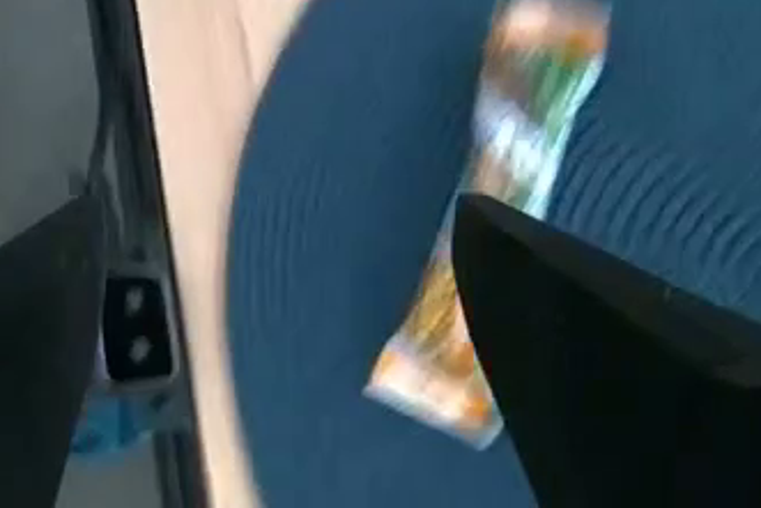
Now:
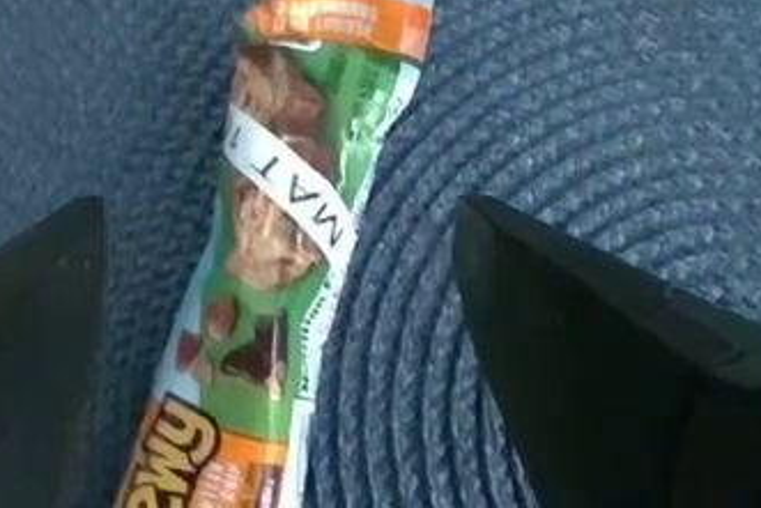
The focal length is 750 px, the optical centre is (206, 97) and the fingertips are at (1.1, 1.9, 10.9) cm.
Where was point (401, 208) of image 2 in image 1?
[588, 155]
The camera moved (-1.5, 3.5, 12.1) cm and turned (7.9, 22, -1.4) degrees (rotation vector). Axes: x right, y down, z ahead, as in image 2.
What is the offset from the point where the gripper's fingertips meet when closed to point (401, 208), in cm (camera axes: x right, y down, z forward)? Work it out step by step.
Match in image 1: (588, 155)
Lens distortion: small
Corrected for the turn = (588, 155) rotated by (-7.9, -22, 1.4) degrees = (273, 255)
Parallax in x = 273 − 401 = -128 px
Pixels from centre = 273 − 206 = 67 px
Depth = (focal length × move right − pixels from centre × move ahead) / parallax = (750 × (-1.5) − 67 × 12.1) / (-128) = (-1125 − 810.7) / (-128) = -1935.7 / (-128) = 15.1 cm
Right of the camera = (x − centre x) × depth / focal length = (401 − 206) × 15.1 / 750 = 3.9 cm
Down from the camera = (y − centre y) × depth / focal length = (208 − 97) × 15.1 / 750 = 2.2 cm
From the fingertips = (right, down, depth) − fingertips = (3.9, 2.2, 15.1) − (1.1, 1.9, 10.9) = (2.8, 0.3, 4.2) cm
Between the fingers? no
